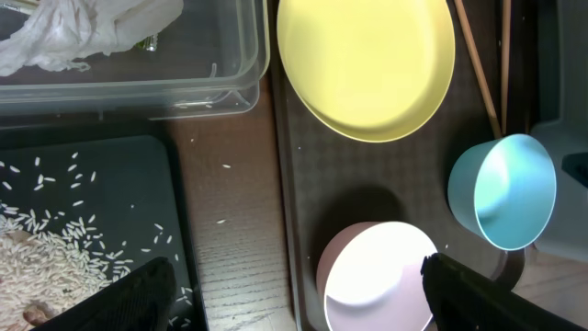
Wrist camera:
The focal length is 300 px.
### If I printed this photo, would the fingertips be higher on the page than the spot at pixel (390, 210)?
no

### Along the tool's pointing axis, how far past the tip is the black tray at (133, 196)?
around 124 mm

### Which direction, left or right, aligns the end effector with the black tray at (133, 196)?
left

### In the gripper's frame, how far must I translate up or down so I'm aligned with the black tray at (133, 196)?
50 mm down

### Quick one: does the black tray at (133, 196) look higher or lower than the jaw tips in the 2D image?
higher

